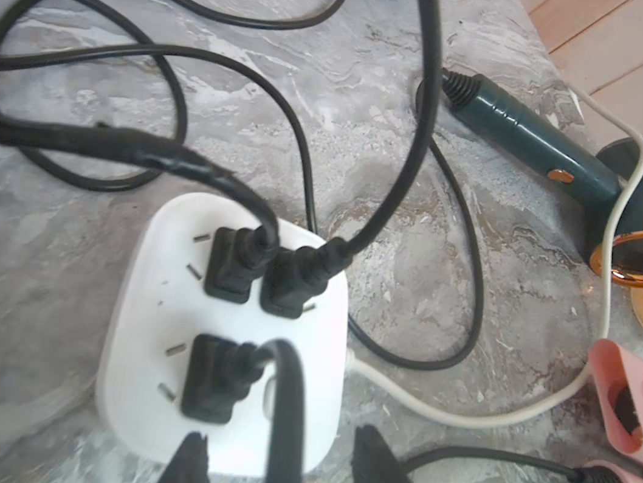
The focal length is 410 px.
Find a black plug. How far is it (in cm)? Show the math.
Position in the image: (225, 367)
Edge pixels: (187, 374), (249, 387)
Apparent size = √((249 - 187)² + (387 - 374)²) = 63 px
Physical size ≈ 2.1 cm
Distance from the camera = focal length · physical size / apparent size = 410 · 2.1 / 63 = 13.7 cm
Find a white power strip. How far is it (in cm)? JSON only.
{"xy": [165, 311], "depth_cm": 14.5}
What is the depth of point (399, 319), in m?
0.239
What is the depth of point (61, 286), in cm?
16.1
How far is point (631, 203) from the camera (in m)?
0.329
